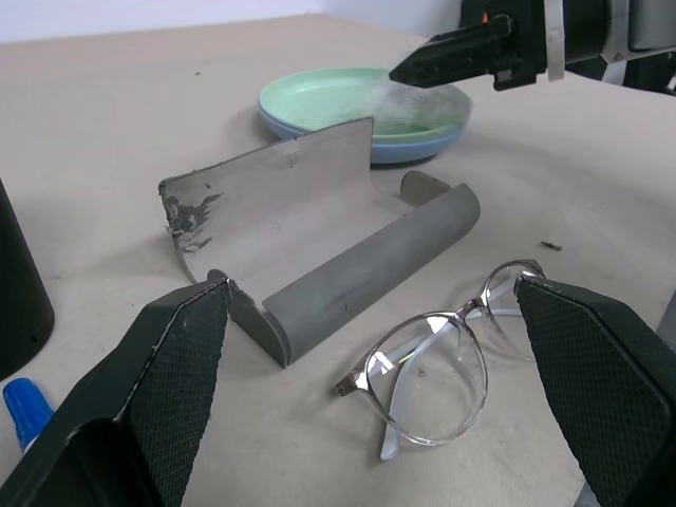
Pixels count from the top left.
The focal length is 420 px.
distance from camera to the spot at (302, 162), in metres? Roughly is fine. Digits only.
0.25

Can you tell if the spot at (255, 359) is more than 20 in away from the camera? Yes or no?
no

